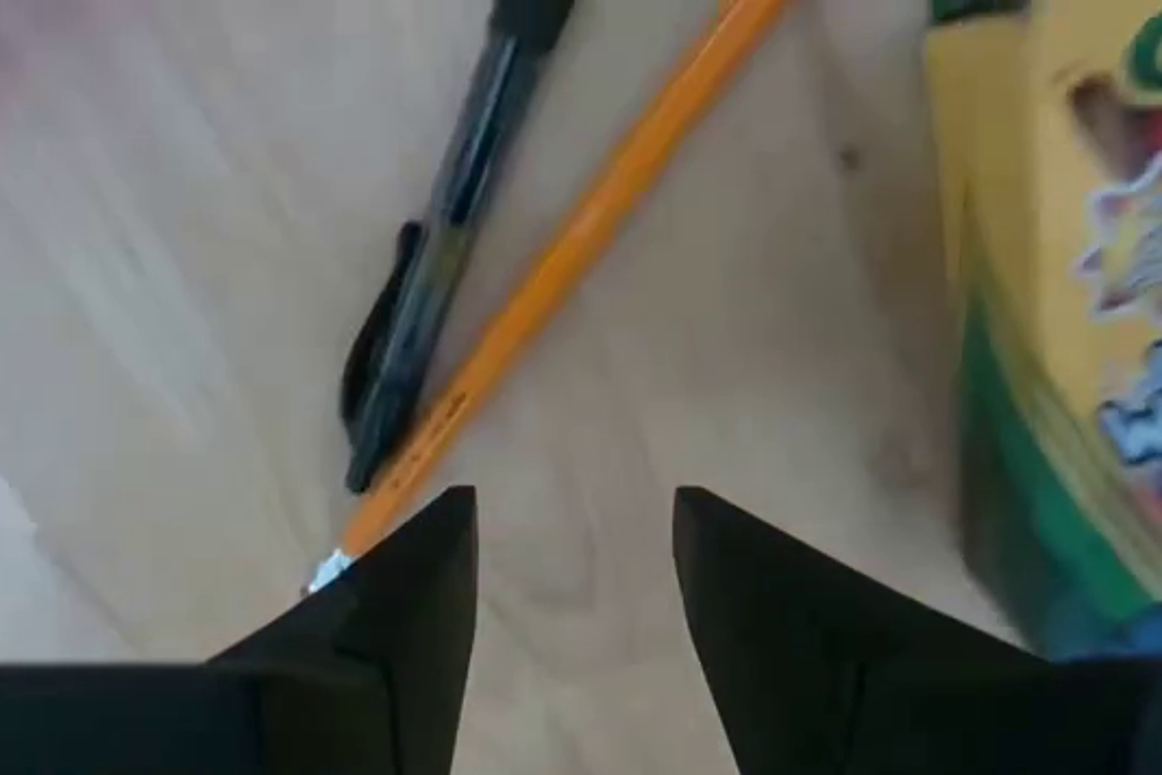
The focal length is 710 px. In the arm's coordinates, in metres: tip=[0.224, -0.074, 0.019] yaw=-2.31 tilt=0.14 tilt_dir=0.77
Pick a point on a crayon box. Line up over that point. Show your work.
Crayon box: pixel (1086, 327)
Spot straight below the gripper: (588, 442)
Error right in the picture: about 0.067 m
Error up in the picture: about 0.032 m
Picture right, in the arm's axes = (cos(yaw), sin(yaw)) = (cos(-2.31), sin(-2.31)) = (-0.674, -0.739)
Picture up, in the arm's axes = (-sin(yaw), cos(yaw)) = (0.739, -0.674)
Move = error right * picture right + error up * picture up = 0.067 * (-0.674, -0.739) + 0.032 * (0.739, -0.674) = (-0.022, -0.071) m
New position = tip + move = (0.224, -0.074) + (-0.022, -0.071) = (0.202, -0.145) m
Length of the move = sqrt((-0.022)^2 + (-0.071)^2) = 0.074 m
Already lined up (within 0.02 m)? 0.074 >= 0.02, so no
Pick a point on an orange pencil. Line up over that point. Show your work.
Orange pencil: pixel (553, 284)
Spot straight below the gripper: (588, 442)
Error right in the picture: about -0.007 m
Error up in the picture: about 0.031 m
Picture right, in the arm's axes = (cos(yaw), sin(yaw)) = (cos(-2.31), sin(-2.31)) = (-0.674, -0.739)
Picture up, in the arm's axes = (-sin(yaw), cos(yaw)) = (0.739, -0.674)
Move = error right * picture right + error up * picture up = -0.007 * (-0.674, -0.739) + 0.031 * (0.739, -0.674) = (0.028, -0.016) m
New position = tip + move = (0.224, -0.074) + (0.028, -0.016) = (0.252, -0.090) m
Length of the move = sqrt(0.028^2 + (-0.016)^2) = 0.032 m
Already lined up (within 0.02 m)? 0.032 >= 0.02, so no
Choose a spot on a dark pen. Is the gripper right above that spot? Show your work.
Dark pen: pixel (442, 207)
Spot straight below the gripper: (588, 442)
Error right in the picture: about -0.027 m
Error up in the picture: about 0.044 m
Picture right, in the arm's axes = (cos(yaw), sin(yaw)) = (cos(-2.31), sin(-2.31)) = (-0.674, -0.739)
Picture up, in the arm's axes = (-sin(yaw), cos(yaw)) = (0.739, -0.674)
Move = error right * picture right + error up * picture up = -0.027 * (-0.674, -0.739) + 0.044 * (0.739, -0.674) = (0.051, -0.010) m
New position = tip + move = (0.224, -0.074) + (0.051, -0.010) = (0.275, -0.084) m
Length of the move = sqrt(0.051^2 + (-0.010)^2) = 0.052 m
Lined up (within 0.02 m)? 0.052 >= 0.02, so no
